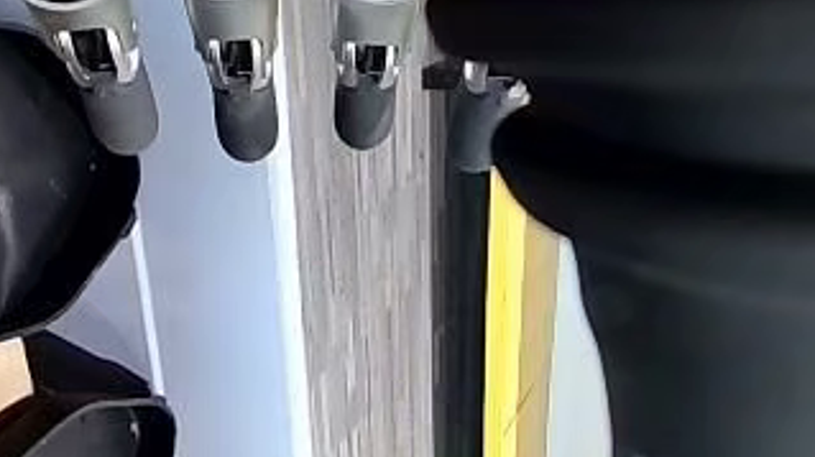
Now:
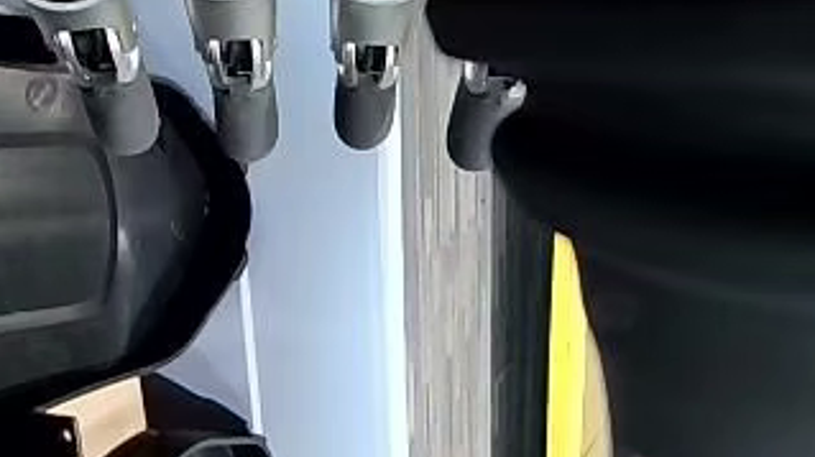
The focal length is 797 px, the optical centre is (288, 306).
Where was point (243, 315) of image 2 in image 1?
[139, 273]
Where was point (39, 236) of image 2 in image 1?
out of view
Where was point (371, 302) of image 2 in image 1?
[264, 257]
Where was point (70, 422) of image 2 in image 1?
out of view
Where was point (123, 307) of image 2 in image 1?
out of view
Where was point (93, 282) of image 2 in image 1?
out of view
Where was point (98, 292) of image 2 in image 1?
out of view
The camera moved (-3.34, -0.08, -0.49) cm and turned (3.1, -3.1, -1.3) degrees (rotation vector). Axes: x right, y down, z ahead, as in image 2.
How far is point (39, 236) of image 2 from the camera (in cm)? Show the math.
Same point in image 1: out of view, so can't triangulate
Depth ≈ 32.1 cm
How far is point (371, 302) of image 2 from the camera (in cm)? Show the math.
Same point in image 1: (264, 257)
Lens distortion: small
Without the rotation = (264, 257) rotated by (-3.1, 3.1, 1.3) degrees = (308, 300)
Disparity in x = 308 − 371 = -63 px
Pixels from centre = 308 − 288 = 20 px
Depth = (focal length × move right − pixels from centre × move ahead) / disparity = (797 × (-3.34) − 20 × (-0.49)) / (-63) = (-2661.98 − (-9.8)) / (-63) = -2652.18 / (-63) = 42.1 cm
